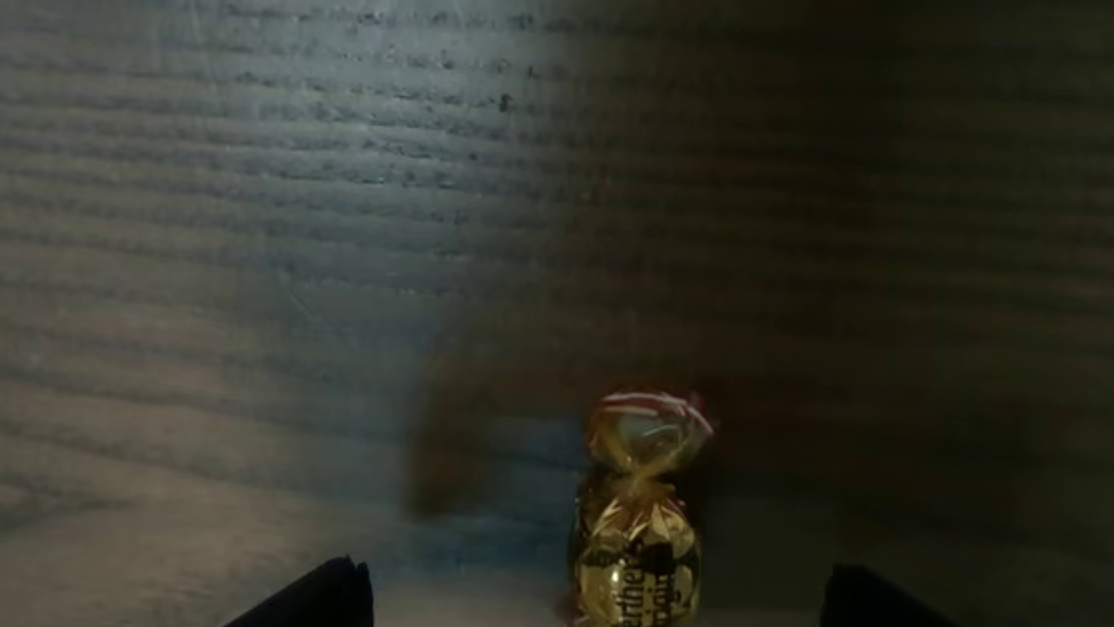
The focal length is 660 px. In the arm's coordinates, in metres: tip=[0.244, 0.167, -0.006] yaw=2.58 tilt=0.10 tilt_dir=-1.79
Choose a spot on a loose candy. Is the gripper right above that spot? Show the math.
Loose candy: pixel (633, 550)
Going straight down, the gripper lands at: (607, 566)
Offset right in the picture ≈ 0.004 m
Offset up in the picture ≈ 0.004 m
Picture right, in the arm's axes = (cos(yaw), sin(yaw)) = (cos(2.58), sin(2.58)) = (-0.846, 0.533)
Picture up, in the arm's axes = (-sin(yaw), cos(yaw)) = (-0.533, -0.846)
Move = offset right × picture right + offset up × picture up = 0.004 × (-0.846, 0.533) + 0.004 × (-0.533, -0.846) = (-0.006, -0.001) m
New position = tip + move = (0.244, 0.167) + (-0.006, -0.001) = (0.238, 0.166) m
Distance to move = √((-0.006)² + (-0.001)²) = 0.006 m
Lined up (within 0.02 m)? 0.006 < 0.02, so yes
